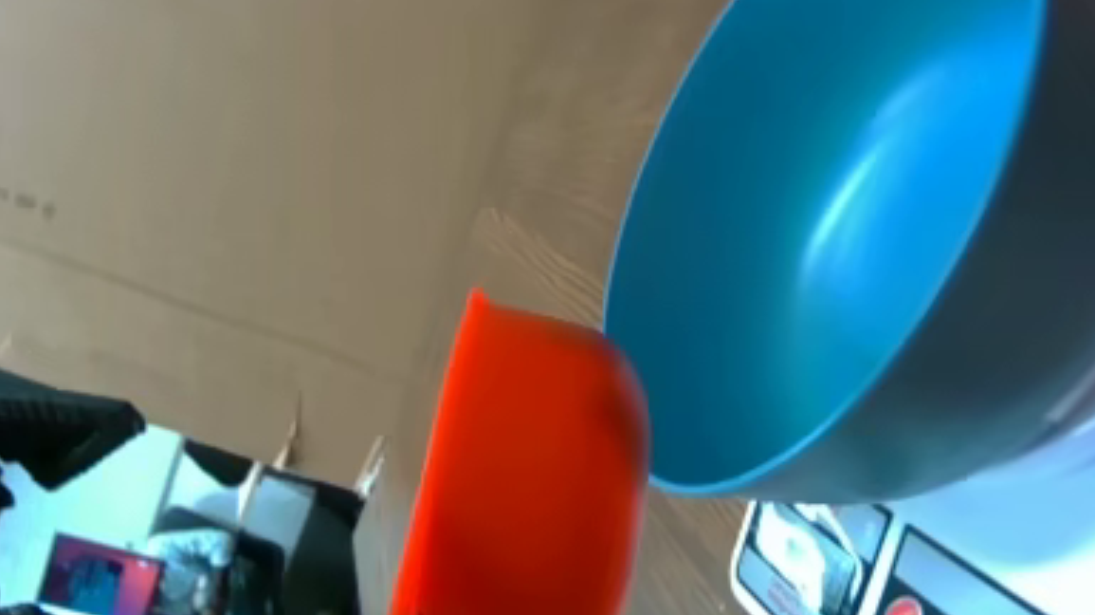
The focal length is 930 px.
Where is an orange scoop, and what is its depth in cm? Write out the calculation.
Position in the image: (519, 553)
Edges: (420, 494), (633, 545)
Apparent span = sqrt((633 - 420)^2 + (545 - 494)^2) = 219 px
True span ≈ 3.1 cm
Depth = focal length * true span / apparent span = 930 * 3.1 / 219 = 13.2 cm
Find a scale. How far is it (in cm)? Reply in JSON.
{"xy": [985, 610], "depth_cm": 23.3}
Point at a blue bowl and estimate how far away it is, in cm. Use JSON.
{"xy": [911, 197], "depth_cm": 28.3}
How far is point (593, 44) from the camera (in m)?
0.845
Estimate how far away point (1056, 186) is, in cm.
16.2
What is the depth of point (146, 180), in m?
1.024
